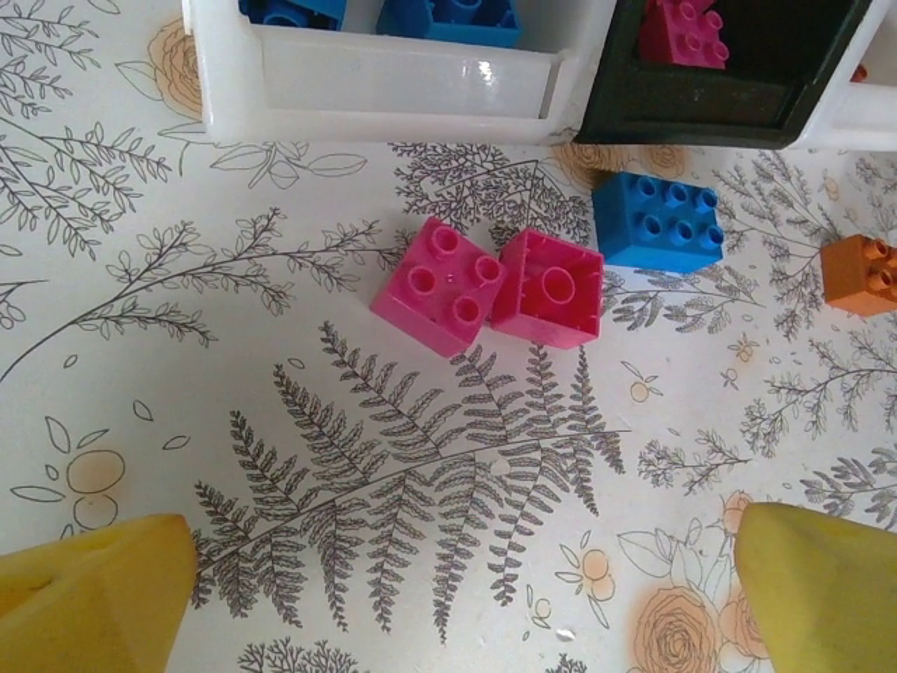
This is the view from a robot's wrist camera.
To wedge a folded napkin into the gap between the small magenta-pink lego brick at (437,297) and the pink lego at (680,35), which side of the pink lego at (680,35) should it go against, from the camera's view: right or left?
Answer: Left
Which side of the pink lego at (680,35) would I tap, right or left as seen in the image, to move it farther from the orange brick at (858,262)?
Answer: Right
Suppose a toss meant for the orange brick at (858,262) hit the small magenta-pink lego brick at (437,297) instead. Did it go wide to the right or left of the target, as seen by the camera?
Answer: Left
